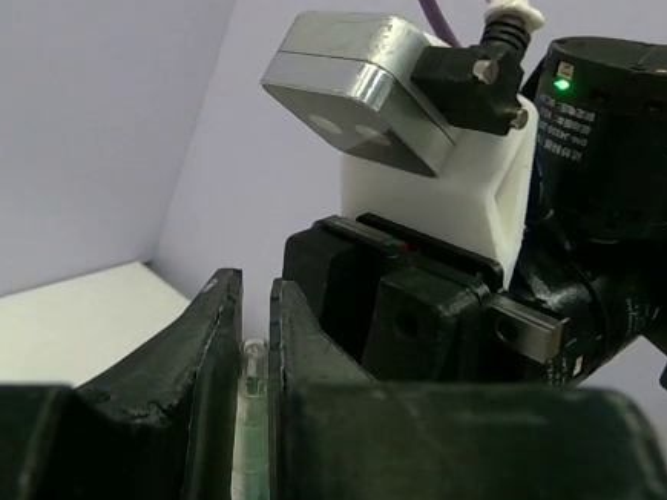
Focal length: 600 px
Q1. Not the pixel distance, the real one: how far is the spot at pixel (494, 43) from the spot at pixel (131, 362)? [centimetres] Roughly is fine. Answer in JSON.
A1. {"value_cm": 10}

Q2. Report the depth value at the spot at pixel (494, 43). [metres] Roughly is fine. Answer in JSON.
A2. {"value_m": 0.13}

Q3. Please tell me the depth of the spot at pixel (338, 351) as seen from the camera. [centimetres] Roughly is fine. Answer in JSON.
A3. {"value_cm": 10}

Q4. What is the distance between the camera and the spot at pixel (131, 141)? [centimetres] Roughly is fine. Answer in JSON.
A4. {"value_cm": 82}

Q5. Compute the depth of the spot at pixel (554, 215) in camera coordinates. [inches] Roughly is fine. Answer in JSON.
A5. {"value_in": 8}

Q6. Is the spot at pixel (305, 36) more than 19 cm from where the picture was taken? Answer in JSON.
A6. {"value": false}

